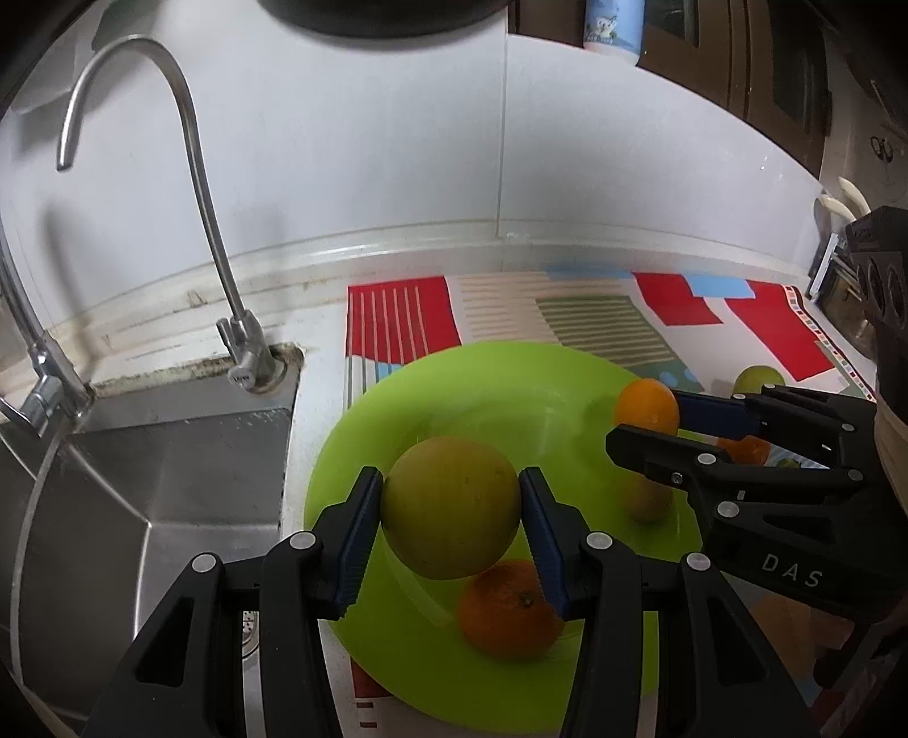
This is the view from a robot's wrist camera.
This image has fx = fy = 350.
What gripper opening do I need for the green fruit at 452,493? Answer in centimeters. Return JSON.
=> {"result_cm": 4}
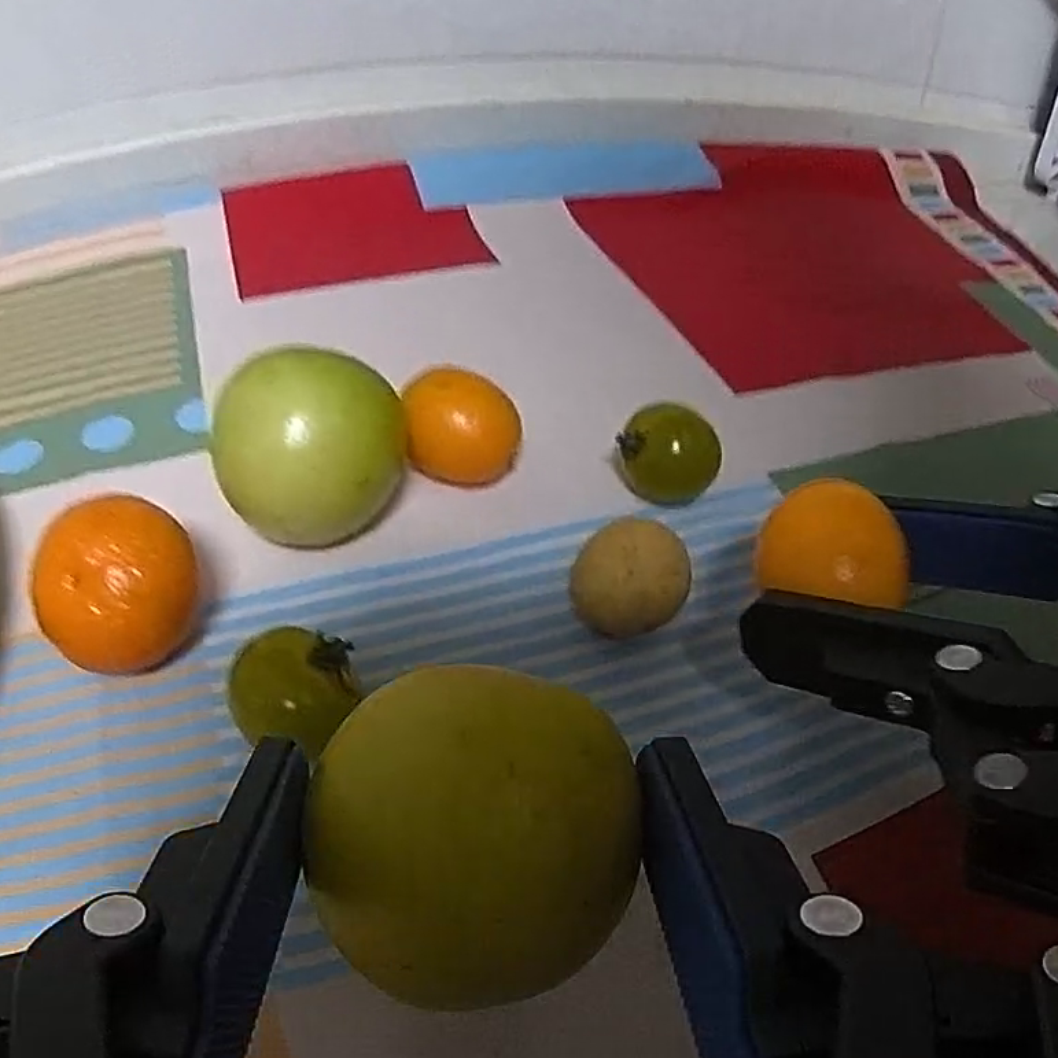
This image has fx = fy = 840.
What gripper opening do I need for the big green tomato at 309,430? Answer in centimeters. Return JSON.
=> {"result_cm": 5}
